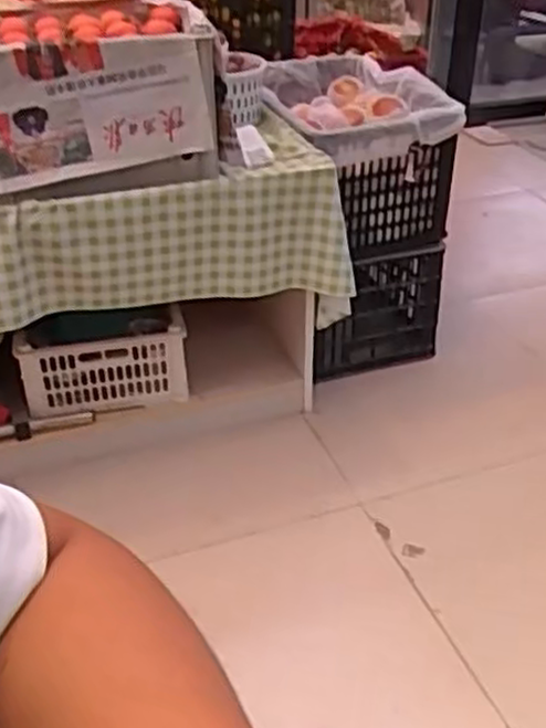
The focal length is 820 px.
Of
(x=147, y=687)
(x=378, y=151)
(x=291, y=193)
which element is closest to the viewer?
(x=147, y=687)

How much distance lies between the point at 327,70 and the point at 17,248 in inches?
36.95

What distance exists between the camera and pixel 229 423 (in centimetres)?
163.5

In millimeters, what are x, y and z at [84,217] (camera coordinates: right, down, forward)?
(-296, -231, 1296)

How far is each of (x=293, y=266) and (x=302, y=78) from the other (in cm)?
60.9

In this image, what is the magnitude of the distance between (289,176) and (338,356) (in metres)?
0.522

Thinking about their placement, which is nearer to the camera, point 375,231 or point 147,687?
point 147,687

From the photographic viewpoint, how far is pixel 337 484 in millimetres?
1495

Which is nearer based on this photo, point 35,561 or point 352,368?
point 35,561

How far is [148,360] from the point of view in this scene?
152.5 cm

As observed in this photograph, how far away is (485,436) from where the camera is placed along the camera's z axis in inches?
62.85

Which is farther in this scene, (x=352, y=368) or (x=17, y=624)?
(x=352, y=368)

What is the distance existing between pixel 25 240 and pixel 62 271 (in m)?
0.076

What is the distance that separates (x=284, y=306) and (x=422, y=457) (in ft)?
1.283

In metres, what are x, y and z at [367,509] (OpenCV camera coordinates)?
(0.167, 0.258, 1.438)

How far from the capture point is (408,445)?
61.73 inches

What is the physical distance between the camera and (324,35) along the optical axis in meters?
2.269

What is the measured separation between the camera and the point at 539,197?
8.193 feet

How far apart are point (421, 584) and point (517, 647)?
175mm

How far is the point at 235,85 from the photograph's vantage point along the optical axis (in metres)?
1.521

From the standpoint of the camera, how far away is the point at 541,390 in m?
1.780

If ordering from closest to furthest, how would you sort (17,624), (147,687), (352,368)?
(147,687) → (17,624) → (352,368)

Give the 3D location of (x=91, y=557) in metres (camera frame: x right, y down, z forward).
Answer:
(-0.074, 0.079, 0.334)
